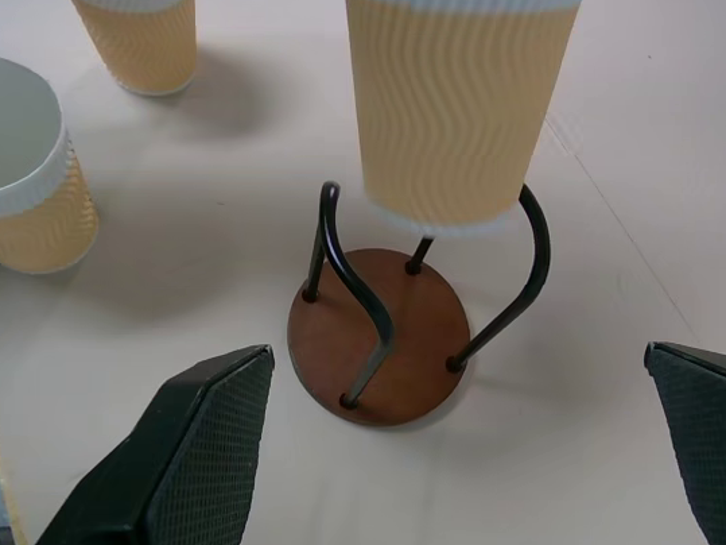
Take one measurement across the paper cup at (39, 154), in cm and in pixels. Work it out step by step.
Physical size ≈ 8.9 cm
Opposite edges: (39, 77), (39, 271)
Apparent size = 271 − 77 = 194 px
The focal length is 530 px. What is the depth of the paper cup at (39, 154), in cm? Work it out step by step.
Distance from the camera = focal length × physical size / apparent size = 530 × 8.9 / 194 = 24.3 cm
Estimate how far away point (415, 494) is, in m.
0.267
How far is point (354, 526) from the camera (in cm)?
25.6
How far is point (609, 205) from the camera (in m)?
0.370
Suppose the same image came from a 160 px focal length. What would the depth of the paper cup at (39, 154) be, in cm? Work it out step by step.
Distance from the camera = focal length × physical size / apparent size = 160 × 8.9 / 194 = 7.3 cm
